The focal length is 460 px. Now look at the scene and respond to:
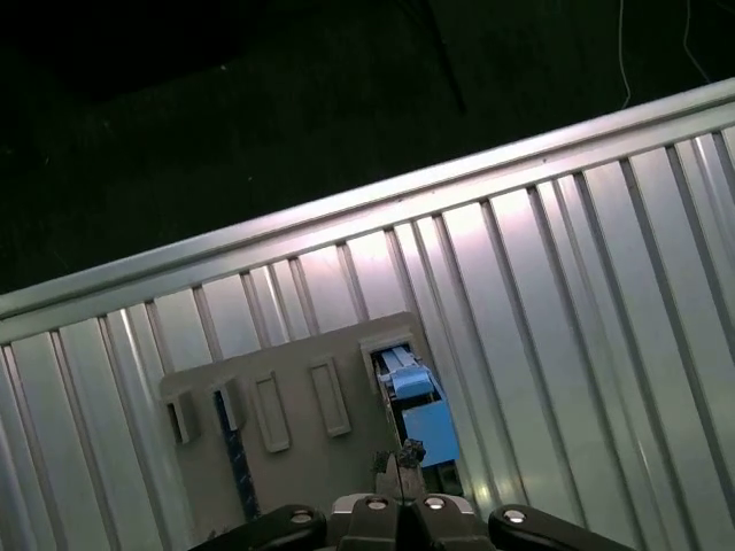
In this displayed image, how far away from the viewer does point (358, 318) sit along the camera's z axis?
356 mm

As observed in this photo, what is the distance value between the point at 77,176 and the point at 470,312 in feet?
3.864

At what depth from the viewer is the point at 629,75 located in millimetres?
1177

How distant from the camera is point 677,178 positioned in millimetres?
364

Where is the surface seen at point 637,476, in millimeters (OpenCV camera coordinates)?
(214, 156, 355)

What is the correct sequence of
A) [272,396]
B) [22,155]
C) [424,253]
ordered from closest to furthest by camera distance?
[272,396] → [424,253] → [22,155]

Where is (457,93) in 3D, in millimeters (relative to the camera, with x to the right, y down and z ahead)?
(231, -480, 1163)

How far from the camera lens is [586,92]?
1171 mm

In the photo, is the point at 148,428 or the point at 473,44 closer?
the point at 148,428

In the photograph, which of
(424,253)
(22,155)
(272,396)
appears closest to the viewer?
(272,396)

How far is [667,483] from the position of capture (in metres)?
0.356

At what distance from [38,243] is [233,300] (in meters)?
1.086

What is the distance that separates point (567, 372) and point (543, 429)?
49 millimetres

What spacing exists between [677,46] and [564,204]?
118.8 centimetres

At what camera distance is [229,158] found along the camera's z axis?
1.152m

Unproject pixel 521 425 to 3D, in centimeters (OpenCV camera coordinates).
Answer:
(12.1, 11.4, 35.6)

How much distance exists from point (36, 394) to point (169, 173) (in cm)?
91.0

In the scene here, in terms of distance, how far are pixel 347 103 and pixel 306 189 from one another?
24.7cm

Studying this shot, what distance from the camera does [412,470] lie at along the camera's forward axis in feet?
0.479

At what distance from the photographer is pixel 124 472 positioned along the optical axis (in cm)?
35.0

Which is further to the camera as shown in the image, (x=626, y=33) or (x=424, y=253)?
(x=626, y=33)

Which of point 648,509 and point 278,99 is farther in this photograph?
point 278,99

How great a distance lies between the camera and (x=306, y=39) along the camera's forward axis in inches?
45.92
